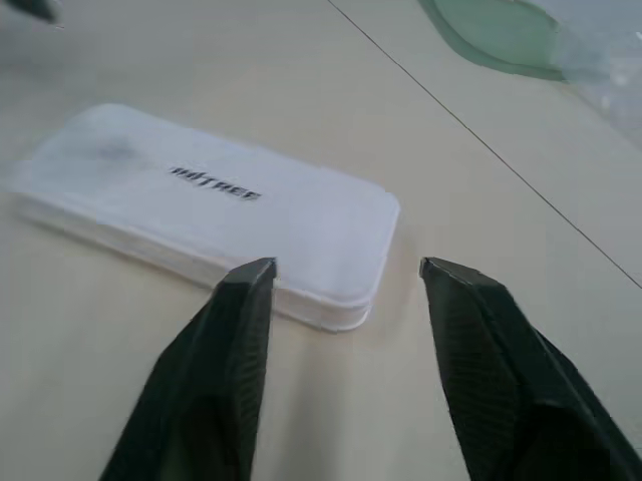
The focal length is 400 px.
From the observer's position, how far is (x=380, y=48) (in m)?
0.37

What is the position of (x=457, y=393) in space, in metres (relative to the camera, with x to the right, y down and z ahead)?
(0.028, 0.030, 0.077)

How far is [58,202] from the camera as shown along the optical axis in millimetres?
168

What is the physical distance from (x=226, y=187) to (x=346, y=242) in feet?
0.20

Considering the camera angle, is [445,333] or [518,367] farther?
[445,333]

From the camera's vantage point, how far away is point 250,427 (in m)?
0.07

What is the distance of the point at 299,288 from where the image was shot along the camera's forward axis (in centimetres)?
15.8

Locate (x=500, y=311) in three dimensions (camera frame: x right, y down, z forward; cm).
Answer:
(3.2, 1.2, 6.8)

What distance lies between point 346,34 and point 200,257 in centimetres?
30.0

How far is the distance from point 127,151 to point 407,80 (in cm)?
24.5

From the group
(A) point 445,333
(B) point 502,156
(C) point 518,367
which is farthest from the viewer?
(B) point 502,156

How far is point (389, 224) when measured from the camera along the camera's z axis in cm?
18.5

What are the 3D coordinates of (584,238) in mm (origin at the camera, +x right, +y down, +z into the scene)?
(171, -1, 249)

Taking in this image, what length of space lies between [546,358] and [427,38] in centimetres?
40.5

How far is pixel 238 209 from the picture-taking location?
177 millimetres

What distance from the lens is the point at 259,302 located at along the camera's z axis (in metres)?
0.08

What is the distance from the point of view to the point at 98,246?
17.9 cm

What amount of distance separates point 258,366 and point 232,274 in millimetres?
21

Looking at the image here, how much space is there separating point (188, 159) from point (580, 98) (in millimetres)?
369

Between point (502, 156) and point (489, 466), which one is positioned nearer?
point (489, 466)

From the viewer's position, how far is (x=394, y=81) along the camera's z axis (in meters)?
0.34

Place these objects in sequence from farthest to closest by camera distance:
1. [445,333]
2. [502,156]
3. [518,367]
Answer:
1. [502,156]
2. [445,333]
3. [518,367]

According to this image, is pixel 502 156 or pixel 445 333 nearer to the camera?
pixel 445 333
